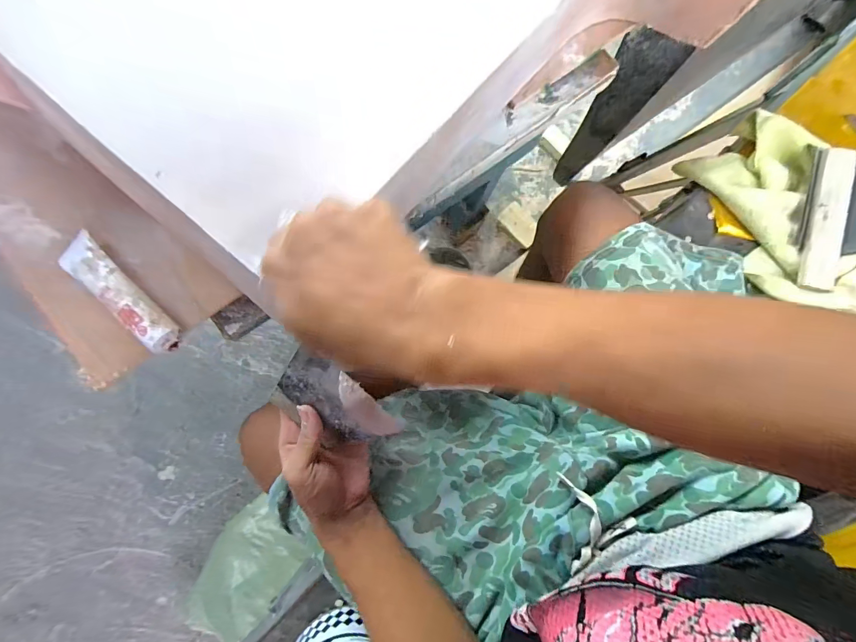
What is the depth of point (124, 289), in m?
0.392
